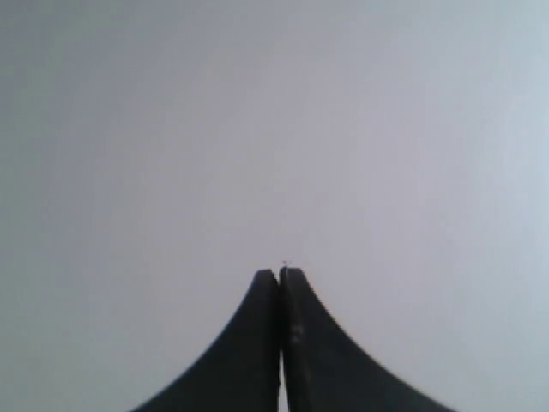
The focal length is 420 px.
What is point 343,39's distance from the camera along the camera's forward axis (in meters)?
0.461

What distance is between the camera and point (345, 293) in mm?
464

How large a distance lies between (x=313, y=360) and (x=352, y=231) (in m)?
0.399

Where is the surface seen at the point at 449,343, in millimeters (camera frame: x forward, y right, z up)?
(458, 190, -168)

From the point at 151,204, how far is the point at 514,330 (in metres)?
0.416

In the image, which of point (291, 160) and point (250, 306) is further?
point (291, 160)

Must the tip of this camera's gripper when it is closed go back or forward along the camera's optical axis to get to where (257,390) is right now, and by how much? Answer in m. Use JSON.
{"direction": "back", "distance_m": 0.054}

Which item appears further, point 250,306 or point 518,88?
point 518,88

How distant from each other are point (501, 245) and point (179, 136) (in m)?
0.368

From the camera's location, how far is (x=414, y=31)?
45.7cm

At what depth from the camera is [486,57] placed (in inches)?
17.85

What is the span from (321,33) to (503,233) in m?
0.290

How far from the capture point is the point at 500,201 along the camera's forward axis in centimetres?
45.4

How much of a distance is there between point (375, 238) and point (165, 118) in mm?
268

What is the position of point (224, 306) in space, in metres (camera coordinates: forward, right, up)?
(0.474, -0.054, -0.134)

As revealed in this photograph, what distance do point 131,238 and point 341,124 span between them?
0.877ft

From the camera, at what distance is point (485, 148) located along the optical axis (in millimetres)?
454

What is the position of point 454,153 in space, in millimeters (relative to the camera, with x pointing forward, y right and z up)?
(455, 194, 36)

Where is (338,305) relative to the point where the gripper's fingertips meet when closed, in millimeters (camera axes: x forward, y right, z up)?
(345, 70, -99)

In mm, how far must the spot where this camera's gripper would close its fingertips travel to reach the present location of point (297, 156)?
353

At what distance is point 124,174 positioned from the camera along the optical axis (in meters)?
0.477

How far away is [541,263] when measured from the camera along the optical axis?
1.485 ft

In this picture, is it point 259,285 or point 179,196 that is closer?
point 259,285

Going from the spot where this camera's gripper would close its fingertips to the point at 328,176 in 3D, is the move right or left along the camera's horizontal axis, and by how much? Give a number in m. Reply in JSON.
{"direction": "right", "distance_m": 0.060}

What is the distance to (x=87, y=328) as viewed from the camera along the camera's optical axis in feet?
1.583
